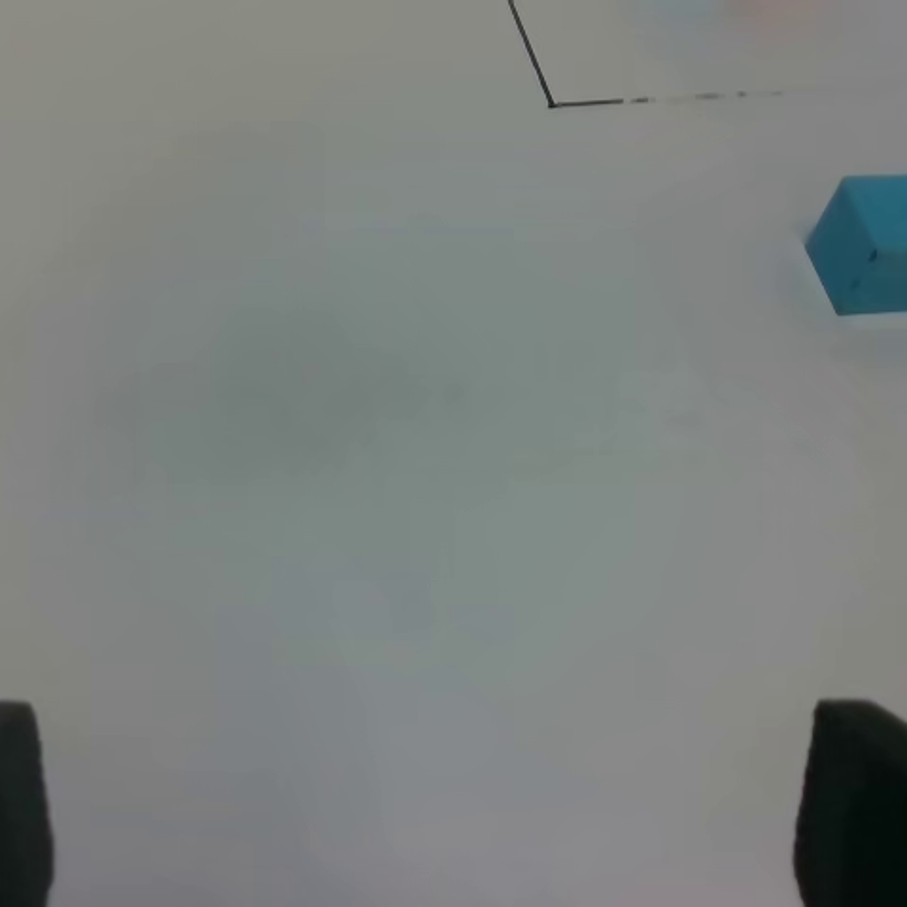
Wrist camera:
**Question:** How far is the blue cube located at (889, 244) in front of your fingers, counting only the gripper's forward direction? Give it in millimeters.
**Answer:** 295 mm or so.

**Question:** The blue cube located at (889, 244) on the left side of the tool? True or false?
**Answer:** false

